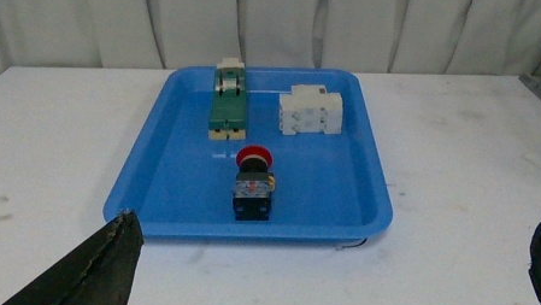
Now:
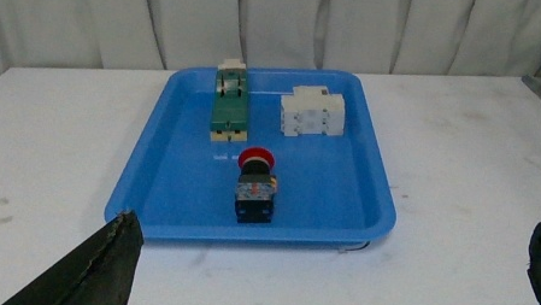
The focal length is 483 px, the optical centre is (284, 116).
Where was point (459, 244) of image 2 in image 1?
[456, 241]
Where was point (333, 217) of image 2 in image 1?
[330, 215]
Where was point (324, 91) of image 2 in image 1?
[322, 89]
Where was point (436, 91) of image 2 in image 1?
[434, 89]
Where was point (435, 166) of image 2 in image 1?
[432, 165]
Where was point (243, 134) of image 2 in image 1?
[242, 132]
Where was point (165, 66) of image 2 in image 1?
[164, 66]
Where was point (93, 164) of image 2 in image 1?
[92, 162]
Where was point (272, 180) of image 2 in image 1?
[270, 178]
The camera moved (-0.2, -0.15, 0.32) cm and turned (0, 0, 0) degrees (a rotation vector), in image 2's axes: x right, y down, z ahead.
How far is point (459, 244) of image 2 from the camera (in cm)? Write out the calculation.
In image 1: (456, 241)
Lens distortion: small
With the camera's turn undone = (456, 241) rotated by (0, 0, 0) degrees = (456, 241)
Parallax in x = 456 - 459 = -3 px, too small to triangulate
Estimated depth ≈ 44.7 cm
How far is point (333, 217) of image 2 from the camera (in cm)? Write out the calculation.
In image 1: (330, 215)
Lens distortion: small
With the camera's turn undone = (330, 215) rotated by (0, 0, 0) degrees = (330, 215)
Parallax in x = 330 - 333 = -3 px, too small to triangulate
Estimated depth ≈ 47.0 cm
